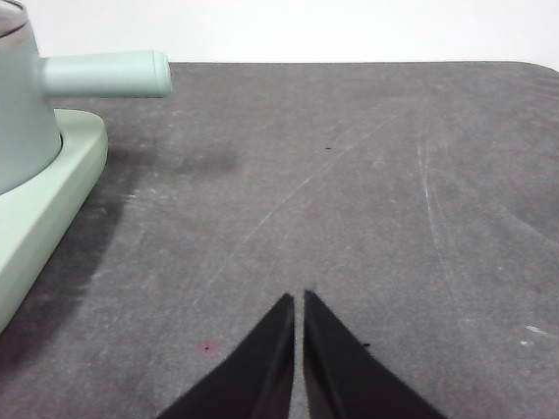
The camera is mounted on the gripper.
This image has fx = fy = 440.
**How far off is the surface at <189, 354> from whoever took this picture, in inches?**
9.8 in.

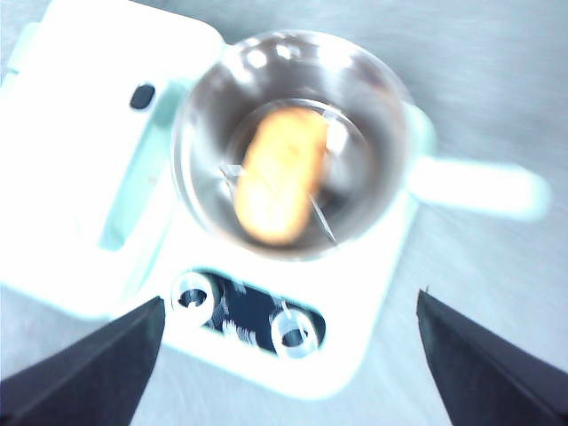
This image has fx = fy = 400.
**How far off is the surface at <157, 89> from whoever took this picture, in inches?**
11.3 in.

